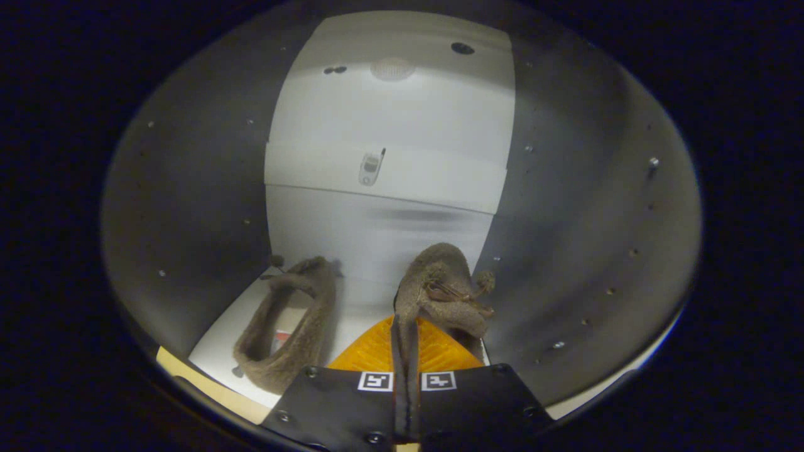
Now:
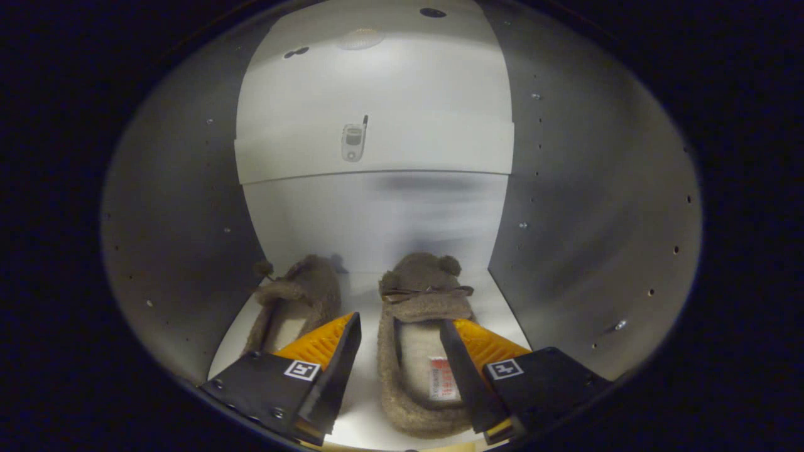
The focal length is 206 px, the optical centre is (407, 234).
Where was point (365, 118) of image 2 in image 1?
[383, 150]
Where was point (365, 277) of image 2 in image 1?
[359, 283]
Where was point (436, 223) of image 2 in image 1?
[426, 246]
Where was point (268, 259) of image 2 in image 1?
[275, 254]
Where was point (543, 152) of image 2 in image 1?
[524, 200]
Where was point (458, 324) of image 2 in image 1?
[423, 328]
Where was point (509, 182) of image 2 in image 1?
[492, 221]
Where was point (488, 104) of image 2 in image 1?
[490, 150]
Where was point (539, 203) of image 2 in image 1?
[513, 241]
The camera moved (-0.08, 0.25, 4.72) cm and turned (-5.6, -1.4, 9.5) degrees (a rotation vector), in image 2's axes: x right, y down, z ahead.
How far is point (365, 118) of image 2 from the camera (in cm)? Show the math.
In image 1: (383, 150)
Lens distortion: too large to triangulate
Depth: about 19.0 cm
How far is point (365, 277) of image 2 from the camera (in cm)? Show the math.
In image 1: (359, 283)
Lens distortion: too large to triangulate
Depth: about 27.6 cm
